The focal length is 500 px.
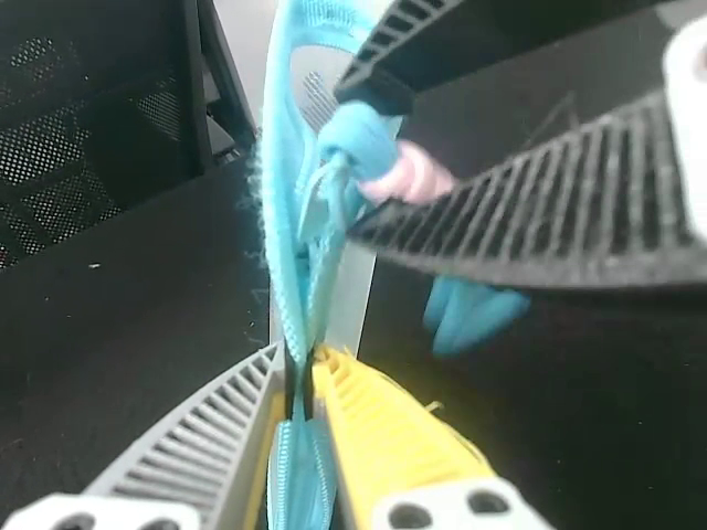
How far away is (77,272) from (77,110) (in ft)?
0.54

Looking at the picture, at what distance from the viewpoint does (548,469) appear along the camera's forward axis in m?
0.25

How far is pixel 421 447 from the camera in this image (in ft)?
0.29

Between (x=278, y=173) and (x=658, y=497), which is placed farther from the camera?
(x=658, y=497)

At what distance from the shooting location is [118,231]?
0.46 m

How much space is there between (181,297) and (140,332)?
0.04m

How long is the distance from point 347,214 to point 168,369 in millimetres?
253

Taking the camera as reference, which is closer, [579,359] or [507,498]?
[507,498]

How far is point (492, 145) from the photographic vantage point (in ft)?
1.42

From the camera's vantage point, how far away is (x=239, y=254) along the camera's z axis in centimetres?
40.3

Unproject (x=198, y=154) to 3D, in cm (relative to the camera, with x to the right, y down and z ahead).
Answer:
(-16.7, -12.2, 58.6)

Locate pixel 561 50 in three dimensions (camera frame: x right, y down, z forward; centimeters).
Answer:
(22.6, -21.4, 51.9)

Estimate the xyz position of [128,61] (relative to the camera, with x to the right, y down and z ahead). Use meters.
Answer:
(-0.205, -0.190, 0.487)

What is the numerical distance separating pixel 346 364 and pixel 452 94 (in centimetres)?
44.0

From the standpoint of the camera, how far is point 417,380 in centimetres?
29.5

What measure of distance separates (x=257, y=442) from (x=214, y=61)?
534 mm

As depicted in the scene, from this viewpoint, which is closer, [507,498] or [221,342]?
[507,498]

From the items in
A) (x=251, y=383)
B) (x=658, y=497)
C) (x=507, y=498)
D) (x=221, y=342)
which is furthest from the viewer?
(x=221, y=342)

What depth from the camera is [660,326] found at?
11.34 inches

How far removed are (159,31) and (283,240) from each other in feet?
1.46

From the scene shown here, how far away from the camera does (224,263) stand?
39.9cm

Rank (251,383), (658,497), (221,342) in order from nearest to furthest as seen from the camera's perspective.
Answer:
(251,383) < (658,497) < (221,342)

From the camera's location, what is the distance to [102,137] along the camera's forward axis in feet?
1.68
